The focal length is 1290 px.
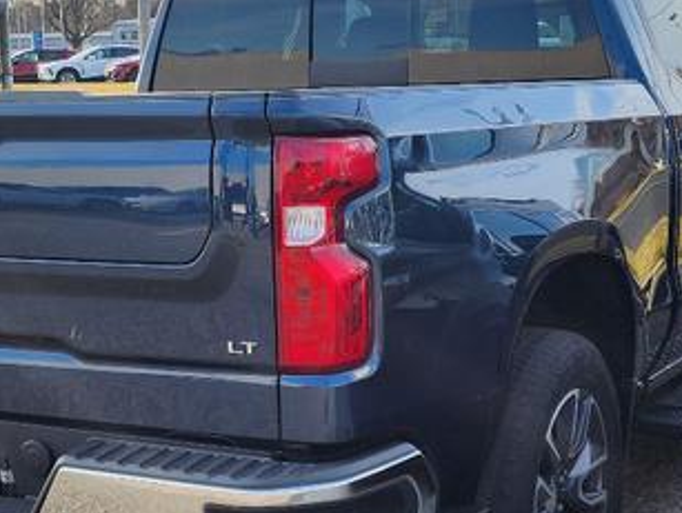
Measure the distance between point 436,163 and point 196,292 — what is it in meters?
0.60

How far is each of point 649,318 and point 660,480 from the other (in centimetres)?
114

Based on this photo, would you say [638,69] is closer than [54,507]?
No

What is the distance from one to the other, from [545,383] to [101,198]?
122 centimetres

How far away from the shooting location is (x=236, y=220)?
255cm

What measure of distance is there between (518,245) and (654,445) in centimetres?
256

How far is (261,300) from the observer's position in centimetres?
255

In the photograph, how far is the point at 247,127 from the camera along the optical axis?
2.53m

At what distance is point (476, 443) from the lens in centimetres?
296

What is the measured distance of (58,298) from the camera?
2.76m

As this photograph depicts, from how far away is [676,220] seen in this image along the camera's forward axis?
4.15 m

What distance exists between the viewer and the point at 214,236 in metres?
2.57

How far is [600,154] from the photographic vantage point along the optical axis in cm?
357

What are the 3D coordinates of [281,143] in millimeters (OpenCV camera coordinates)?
(-118, -221, 2518)

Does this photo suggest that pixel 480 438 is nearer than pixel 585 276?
Yes

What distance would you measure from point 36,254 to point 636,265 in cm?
183

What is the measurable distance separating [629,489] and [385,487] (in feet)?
7.93

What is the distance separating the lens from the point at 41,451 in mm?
2818

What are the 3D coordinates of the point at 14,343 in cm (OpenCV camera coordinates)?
(-73, 19, 285)

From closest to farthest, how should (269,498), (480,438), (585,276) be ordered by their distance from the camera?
1. (269,498)
2. (480,438)
3. (585,276)

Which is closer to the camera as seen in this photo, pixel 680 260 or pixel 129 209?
pixel 129 209

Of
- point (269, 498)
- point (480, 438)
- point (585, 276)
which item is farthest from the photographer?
point (585, 276)

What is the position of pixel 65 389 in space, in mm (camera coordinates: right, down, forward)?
(-599, 290, 2771)
